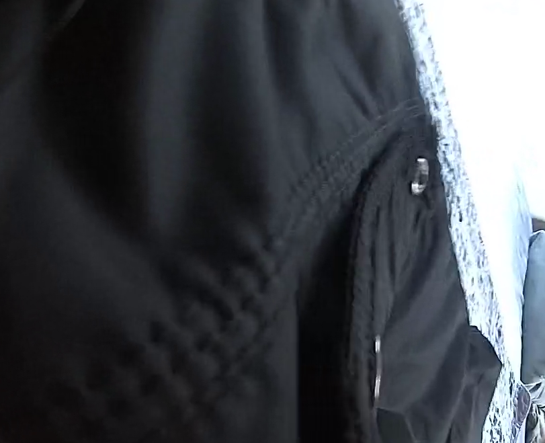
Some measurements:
Judging by eye, the spot at pixel (529, 89) is 1641 millimeters from the camera.
A string stretched from the spot at pixel (529, 89) to the spot at pixel (512, 23) would measure 335 millimeters.
The spot at pixel (490, 250) and the spot at pixel (443, 40) sit about 435 millimeters from each other.
The range from the camera to the spot at pixel (443, 40) is 652 millimeters.
The spot at pixel (531, 107) lies at a distance from the spot at pixel (498, 333) of about 1440 millimeters.
